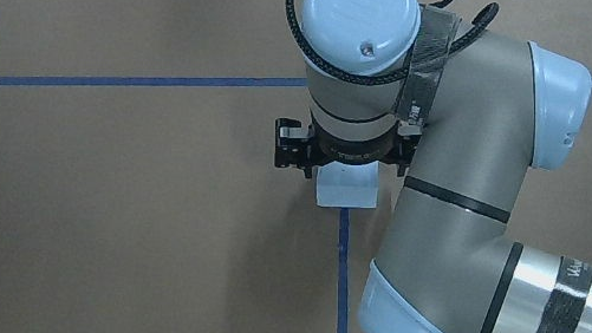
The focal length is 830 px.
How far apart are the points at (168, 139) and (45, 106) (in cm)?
14.0
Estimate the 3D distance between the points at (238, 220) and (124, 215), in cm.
11.6
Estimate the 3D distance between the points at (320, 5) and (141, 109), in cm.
42.8
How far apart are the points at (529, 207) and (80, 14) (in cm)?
53.8
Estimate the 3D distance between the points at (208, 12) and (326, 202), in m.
0.268
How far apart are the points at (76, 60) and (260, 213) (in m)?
0.270
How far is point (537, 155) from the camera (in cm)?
53.8
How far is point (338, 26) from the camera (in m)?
0.510
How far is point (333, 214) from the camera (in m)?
0.847
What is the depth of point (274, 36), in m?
0.919
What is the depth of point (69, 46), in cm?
90.9
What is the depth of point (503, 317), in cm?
51.8
